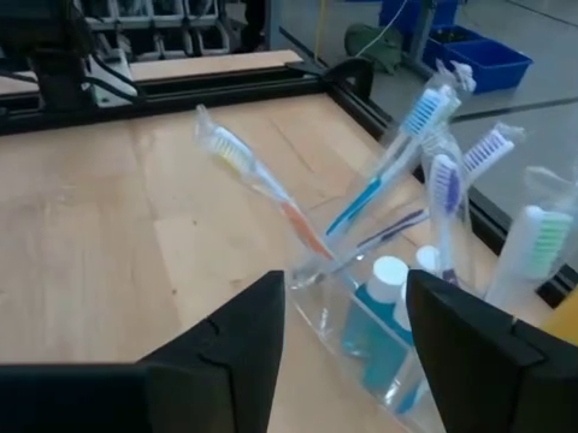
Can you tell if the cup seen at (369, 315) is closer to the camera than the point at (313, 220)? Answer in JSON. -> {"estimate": true}
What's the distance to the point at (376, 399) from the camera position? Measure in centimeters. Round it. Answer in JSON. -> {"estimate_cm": 27}
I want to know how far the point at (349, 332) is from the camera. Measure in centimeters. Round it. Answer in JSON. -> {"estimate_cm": 28}
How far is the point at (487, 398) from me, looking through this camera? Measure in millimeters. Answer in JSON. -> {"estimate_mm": 65}
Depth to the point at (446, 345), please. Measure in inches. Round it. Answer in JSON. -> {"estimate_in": 3}
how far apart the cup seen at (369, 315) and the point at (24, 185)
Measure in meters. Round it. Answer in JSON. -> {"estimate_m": 0.38}
